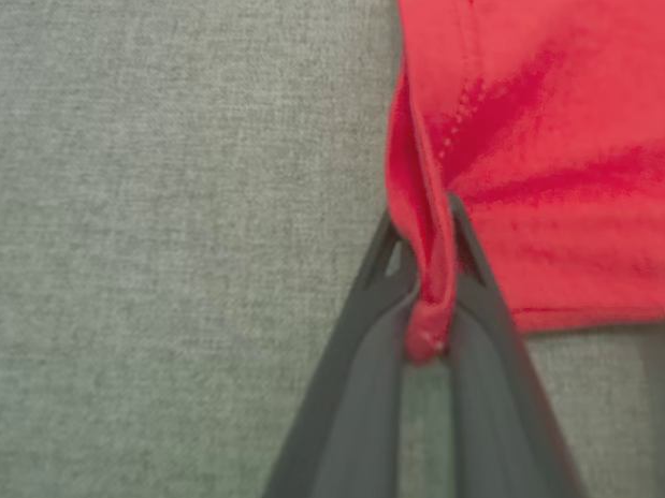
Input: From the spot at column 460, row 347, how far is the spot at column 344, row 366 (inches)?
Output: About 0.7 in apart.
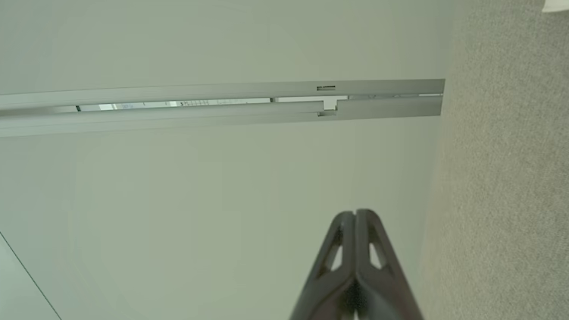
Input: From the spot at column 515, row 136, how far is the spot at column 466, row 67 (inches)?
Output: About 4.2 in apart.
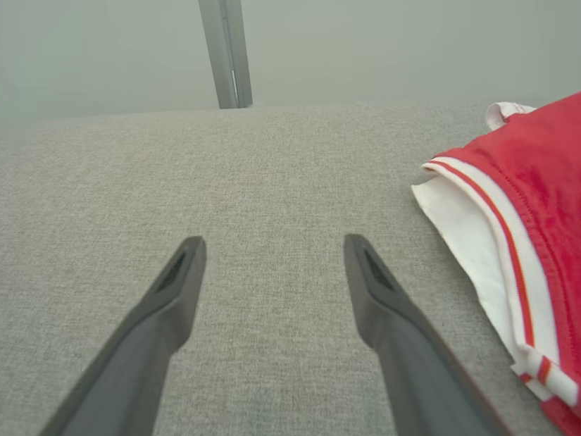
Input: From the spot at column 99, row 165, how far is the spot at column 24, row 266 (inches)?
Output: About 4.9 in apart.
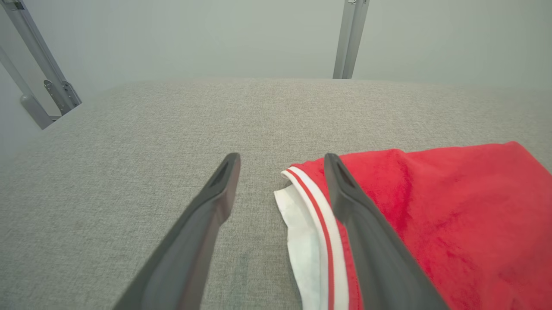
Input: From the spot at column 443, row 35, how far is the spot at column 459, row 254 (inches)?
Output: About 30.1 in apart.
